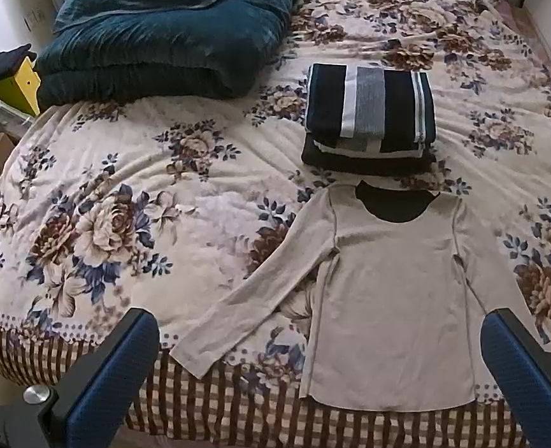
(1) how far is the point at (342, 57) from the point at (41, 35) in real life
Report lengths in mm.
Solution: 1805 mm
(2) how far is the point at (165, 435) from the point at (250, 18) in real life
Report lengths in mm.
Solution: 956 mm
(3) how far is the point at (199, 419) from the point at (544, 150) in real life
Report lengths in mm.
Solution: 973 mm
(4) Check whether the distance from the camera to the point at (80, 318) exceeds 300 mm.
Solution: yes
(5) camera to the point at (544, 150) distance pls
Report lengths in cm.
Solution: 79.8 cm
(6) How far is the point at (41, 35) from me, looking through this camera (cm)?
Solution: 173.6 cm
